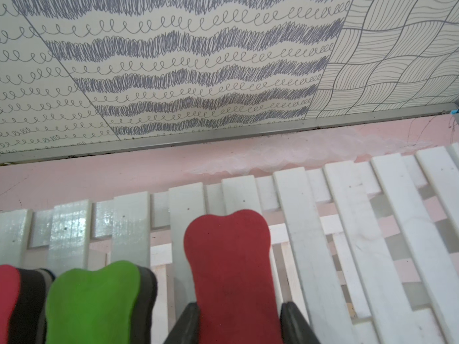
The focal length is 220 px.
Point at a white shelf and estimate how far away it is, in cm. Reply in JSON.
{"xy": [356, 220], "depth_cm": 12.3}
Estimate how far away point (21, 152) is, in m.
0.459
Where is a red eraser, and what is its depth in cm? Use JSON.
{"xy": [229, 258], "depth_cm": 9.2}
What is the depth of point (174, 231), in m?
0.119
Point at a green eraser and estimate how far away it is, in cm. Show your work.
Position in the image: (92, 316)
Edges: (45, 323), (150, 333)
Span in pixels = sqrt((150 - 45)**2 + (333 - 323)**2) = 105 px
True span ~ 3.9 cm
Distance from the camera = focal length * true span / span in pixels = 220 * 3.9 / 105 = 8.2 cm
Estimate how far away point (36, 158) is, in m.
0.453
